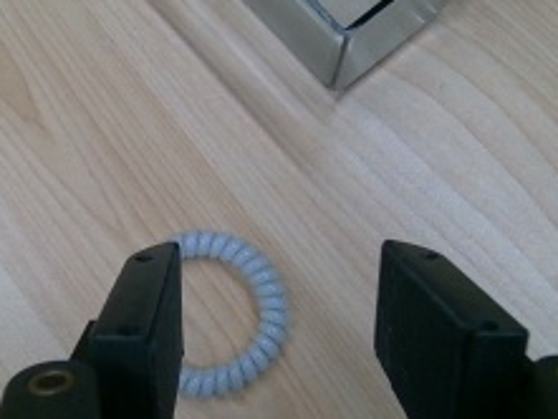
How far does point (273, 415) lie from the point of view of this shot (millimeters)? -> around 169 millimeters
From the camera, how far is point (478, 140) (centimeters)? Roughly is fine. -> around 20 centimeters
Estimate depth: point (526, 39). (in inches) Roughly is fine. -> around 8 inches
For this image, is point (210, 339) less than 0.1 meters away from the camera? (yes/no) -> no
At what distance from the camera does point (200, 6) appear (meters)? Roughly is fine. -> around 0.20 meters
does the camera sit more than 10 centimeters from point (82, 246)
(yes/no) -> yes
